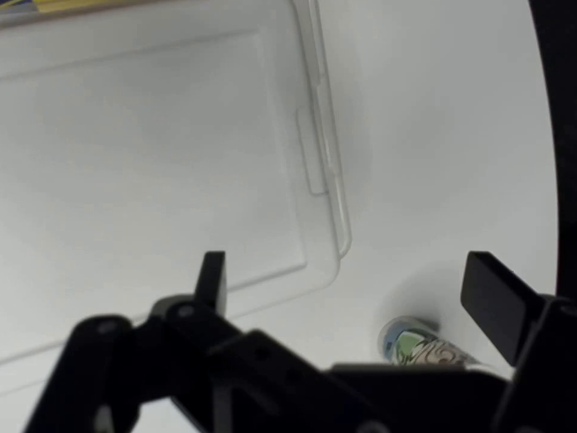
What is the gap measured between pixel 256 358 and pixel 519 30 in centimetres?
49.3

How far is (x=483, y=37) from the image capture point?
17.69 inches

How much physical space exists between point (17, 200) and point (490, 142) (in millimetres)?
449

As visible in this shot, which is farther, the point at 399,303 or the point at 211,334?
the point at 399,303

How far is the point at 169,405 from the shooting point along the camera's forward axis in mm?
449

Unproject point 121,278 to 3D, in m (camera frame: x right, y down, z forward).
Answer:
(-0.102, 0.038, 0.263)

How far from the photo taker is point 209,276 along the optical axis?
0.441 ft

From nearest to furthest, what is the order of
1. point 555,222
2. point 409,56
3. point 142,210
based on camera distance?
1. point 142,210
2. point 409,56
3. point 555,222

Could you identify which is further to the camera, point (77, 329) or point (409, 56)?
point (409, 56)

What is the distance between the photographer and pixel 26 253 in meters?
0.242

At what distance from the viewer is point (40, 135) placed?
0.740ft

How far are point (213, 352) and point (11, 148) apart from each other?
19.5 cm

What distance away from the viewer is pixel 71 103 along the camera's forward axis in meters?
0.225

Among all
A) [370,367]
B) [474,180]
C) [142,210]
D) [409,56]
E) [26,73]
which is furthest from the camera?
[474,180]

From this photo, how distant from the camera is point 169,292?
276 mm

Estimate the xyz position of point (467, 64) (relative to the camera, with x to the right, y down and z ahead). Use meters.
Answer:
(0.176, -0.151, 0.451)

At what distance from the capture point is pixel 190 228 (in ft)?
0.884

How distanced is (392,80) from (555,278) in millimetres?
351

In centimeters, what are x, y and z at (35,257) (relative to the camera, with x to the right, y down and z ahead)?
(-14.5, 2.4, 24.4)

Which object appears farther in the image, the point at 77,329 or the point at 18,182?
the point at 18,182

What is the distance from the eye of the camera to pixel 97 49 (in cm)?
22.3

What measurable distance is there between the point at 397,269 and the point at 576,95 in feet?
4.337

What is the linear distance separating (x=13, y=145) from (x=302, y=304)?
322mm
